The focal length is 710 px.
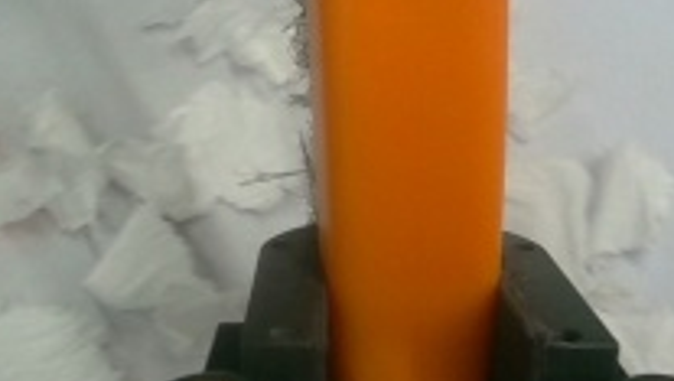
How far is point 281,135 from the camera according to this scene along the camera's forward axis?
25.4 centimetres

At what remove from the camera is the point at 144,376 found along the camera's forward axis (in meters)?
0.204

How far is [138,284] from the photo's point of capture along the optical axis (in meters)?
0.212

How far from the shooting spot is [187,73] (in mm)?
269

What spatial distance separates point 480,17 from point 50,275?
0.179m

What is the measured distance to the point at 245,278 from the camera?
0.225 meters

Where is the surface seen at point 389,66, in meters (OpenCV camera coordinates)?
(0.006, -0.014, 0.082)

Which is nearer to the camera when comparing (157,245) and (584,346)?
(584,346)

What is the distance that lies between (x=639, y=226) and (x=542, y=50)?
8.5 centimetres

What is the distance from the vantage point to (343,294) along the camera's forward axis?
0.088m

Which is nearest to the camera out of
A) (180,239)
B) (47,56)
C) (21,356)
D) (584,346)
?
(584,346)

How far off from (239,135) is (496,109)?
17.7cm

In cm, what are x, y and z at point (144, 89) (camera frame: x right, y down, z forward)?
(-7.1, -3.7, 26.4)

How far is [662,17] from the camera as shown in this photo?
31.0 cm

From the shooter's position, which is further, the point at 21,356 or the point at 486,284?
the point at 21,356

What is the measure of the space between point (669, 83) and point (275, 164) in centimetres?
16.5

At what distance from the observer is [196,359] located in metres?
0.208

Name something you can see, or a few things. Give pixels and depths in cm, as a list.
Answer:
- handle (405, 102): 8.2 cm
